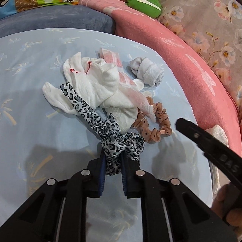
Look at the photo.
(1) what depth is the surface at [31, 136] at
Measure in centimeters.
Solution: 10.0 centimeters.
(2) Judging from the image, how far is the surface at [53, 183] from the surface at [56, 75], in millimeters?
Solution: 151 millimeters.
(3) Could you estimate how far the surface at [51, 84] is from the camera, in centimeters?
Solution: 13.5 centimeters.
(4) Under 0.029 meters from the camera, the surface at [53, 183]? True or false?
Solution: False.
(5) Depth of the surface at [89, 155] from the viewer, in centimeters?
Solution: 12.0 centimeters.
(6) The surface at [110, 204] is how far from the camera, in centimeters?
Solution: 10.3 centimeters.
